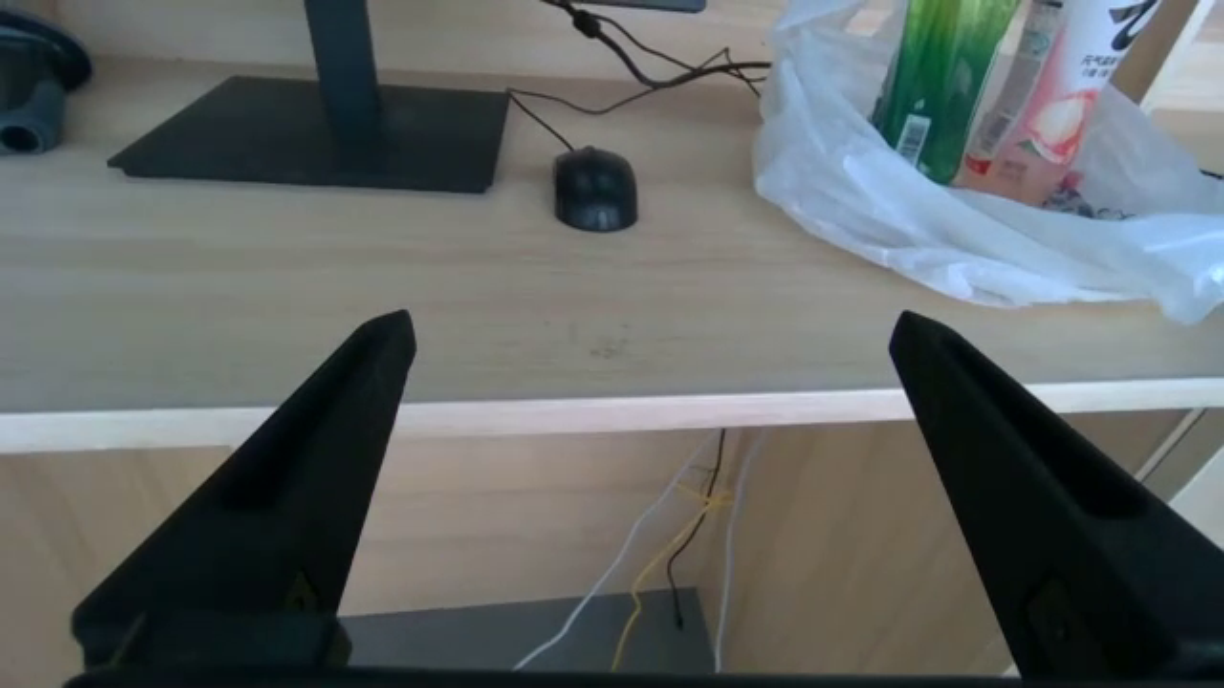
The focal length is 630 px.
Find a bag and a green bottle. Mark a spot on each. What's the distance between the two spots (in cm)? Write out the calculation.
Bag: at (997, 251), depth ~ 31.6 cm
Green bottle: at (928, 115), depth ~ 39.5 cm
Difference across the image ~ 10.1 cm
Depth difference = 39.5 - 31.6 = 7.9 cm
Total distance = sqrt(difference across the image**2 + depth difference**2) = sqrt(10.1**2 + 7.9**2) = 12.8 cm
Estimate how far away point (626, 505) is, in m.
1.02
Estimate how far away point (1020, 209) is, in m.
0.30
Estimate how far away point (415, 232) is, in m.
0.35
